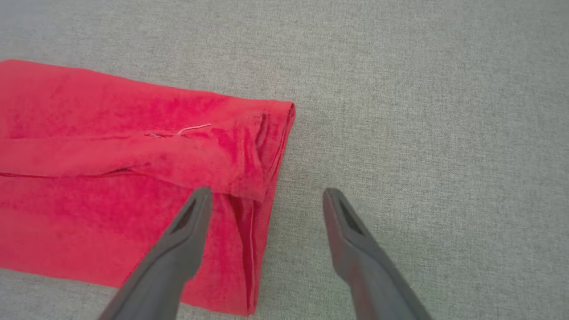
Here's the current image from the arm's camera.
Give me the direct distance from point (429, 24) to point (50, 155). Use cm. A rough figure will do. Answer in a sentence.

They're about 30 cm apart.

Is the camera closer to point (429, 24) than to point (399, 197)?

no

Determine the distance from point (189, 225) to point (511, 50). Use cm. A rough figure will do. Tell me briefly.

roughly 27 cm

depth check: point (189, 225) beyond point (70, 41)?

no

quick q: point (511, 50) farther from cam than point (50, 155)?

yes

